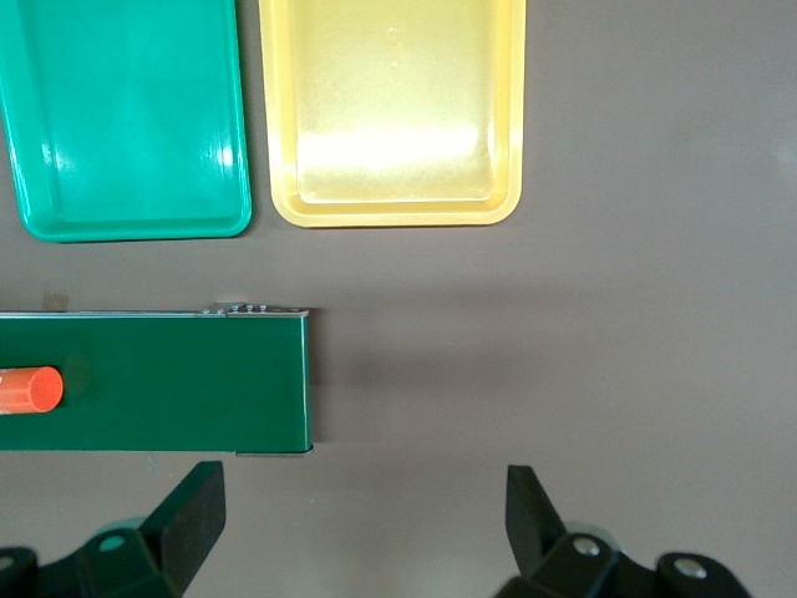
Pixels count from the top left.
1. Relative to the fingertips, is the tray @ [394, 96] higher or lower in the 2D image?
Higher.
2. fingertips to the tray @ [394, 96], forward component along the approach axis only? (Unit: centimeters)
38.0 centimeters.
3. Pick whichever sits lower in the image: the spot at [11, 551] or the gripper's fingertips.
The spot at [11, 551].
